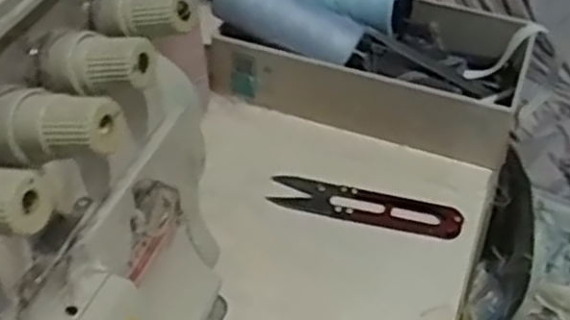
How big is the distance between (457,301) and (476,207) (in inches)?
3.19

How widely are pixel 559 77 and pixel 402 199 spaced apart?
1.56m

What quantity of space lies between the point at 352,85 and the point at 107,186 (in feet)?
0.79

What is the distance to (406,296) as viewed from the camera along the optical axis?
1.453 ft

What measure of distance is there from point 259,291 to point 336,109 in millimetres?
151

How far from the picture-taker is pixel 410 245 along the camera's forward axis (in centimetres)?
47.4

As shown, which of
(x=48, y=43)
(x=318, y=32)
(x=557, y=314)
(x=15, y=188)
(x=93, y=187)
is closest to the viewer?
(x=15, y=188)

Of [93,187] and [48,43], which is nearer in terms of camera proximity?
[48,43]

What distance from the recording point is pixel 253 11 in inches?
20.02

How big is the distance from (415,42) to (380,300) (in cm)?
21.0

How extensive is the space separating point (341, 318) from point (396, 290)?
0.04 meters

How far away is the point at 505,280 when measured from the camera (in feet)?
1.80

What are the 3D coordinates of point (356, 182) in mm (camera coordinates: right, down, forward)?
(46, 14, 500)

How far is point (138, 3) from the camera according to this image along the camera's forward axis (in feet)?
0.89

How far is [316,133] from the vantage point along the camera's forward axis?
528 mm

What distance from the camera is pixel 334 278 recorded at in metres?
0.45

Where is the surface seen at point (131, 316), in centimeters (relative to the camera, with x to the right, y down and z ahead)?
(-5.9, 6.1, 30.5)

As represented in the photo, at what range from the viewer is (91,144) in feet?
0.72

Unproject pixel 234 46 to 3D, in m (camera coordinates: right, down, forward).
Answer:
(-0.034, -0.077, 0.526)

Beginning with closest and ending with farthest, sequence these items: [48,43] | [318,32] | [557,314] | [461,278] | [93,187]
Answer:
1. [48,43]
2. [93,187]
3. [461,278]
4. [318,32]
5. [557,314]

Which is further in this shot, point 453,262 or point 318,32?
point 318,32

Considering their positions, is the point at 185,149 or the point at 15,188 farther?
the point at 185,149

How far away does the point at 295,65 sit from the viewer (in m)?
0.52
